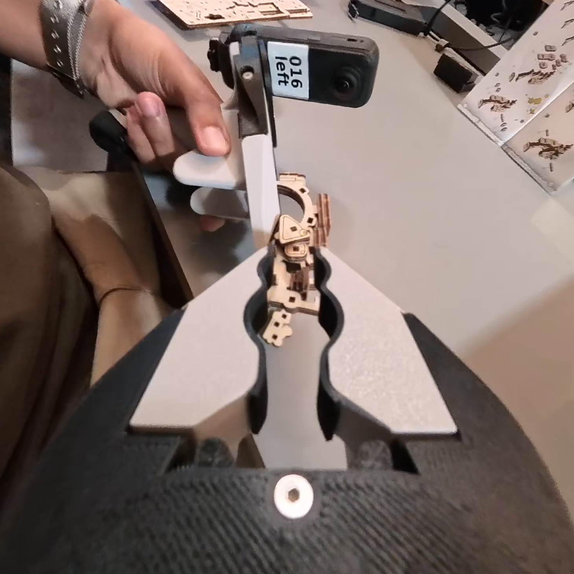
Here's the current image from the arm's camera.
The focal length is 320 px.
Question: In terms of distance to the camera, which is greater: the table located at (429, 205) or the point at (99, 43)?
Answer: table located at (429, 205)

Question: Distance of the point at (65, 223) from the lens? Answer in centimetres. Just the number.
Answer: 28.4

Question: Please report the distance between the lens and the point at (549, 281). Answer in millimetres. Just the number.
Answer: 299

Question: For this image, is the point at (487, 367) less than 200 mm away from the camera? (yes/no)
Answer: No

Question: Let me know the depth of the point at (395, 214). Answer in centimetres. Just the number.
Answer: 29.6

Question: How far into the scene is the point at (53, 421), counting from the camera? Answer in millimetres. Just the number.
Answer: 204

